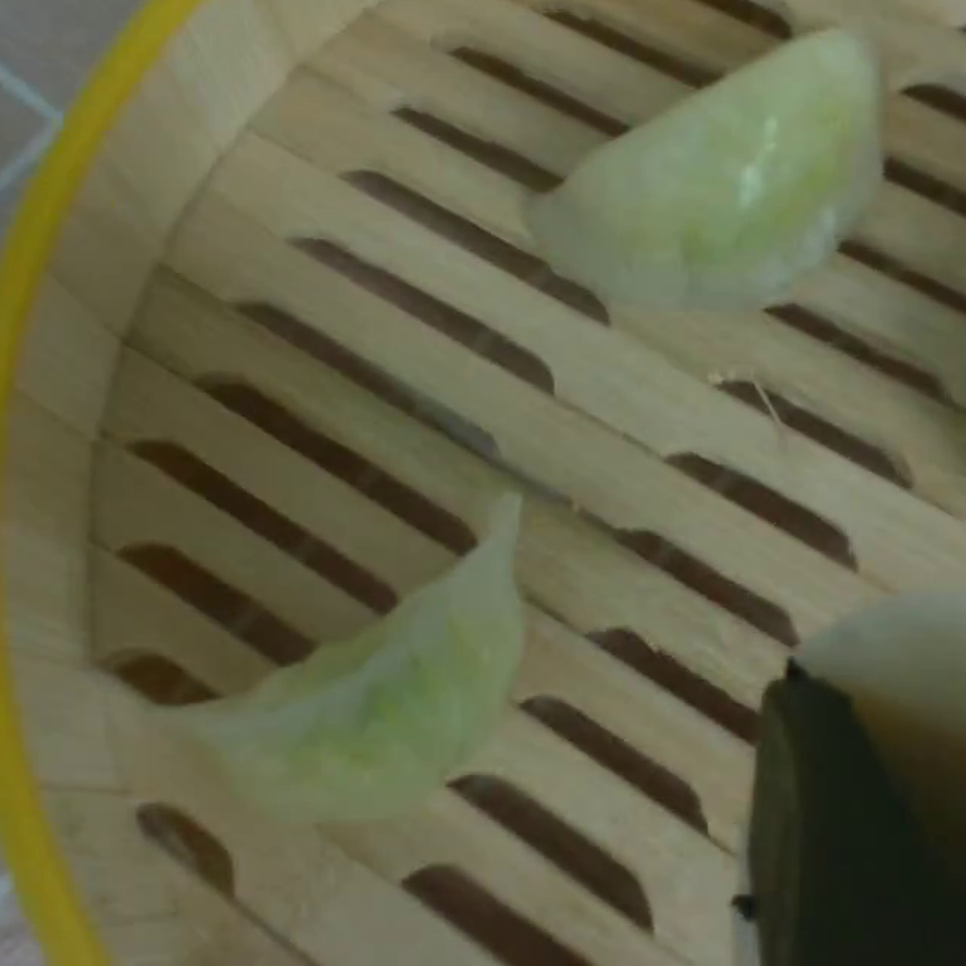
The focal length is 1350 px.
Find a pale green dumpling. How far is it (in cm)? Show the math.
Pixel: (715, 202)
Endpoints: (587, 284), (880, 114)
Size in the image = sqrt((880 - 587)**2 + (284 - 114)**2) = 339 px
Physical size ~ 4.9 cm
Depth = focal length * physical size / size in the image = 1350 * 4.9 / 339 = 19.5 cm
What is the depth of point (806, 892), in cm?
8.2
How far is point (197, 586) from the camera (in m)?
0.191
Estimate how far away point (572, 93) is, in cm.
20.8
